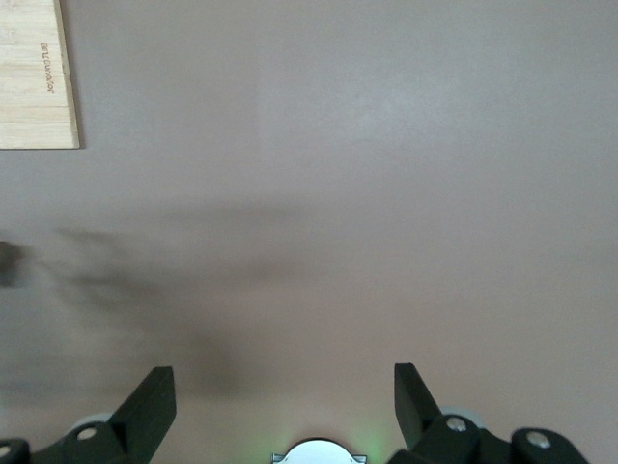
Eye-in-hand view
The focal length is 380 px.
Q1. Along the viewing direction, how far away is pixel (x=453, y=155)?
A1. 59.4 cm

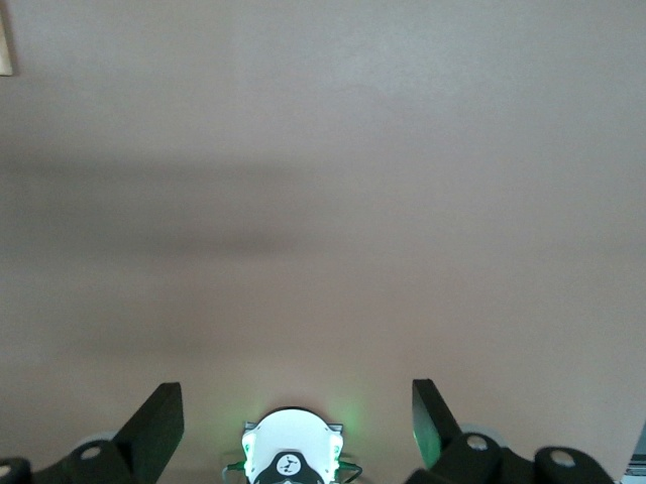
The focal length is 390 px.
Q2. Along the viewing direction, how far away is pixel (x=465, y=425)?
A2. 72.8 cm

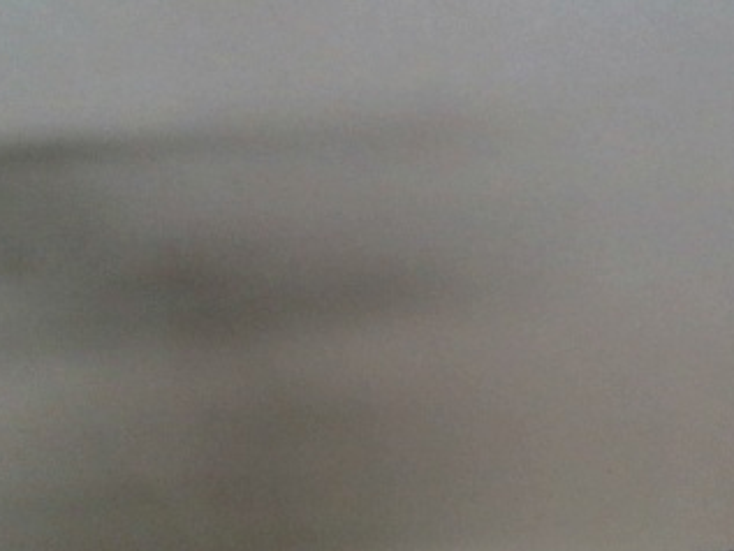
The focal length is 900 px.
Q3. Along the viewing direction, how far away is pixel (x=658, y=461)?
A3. 65.4 cm

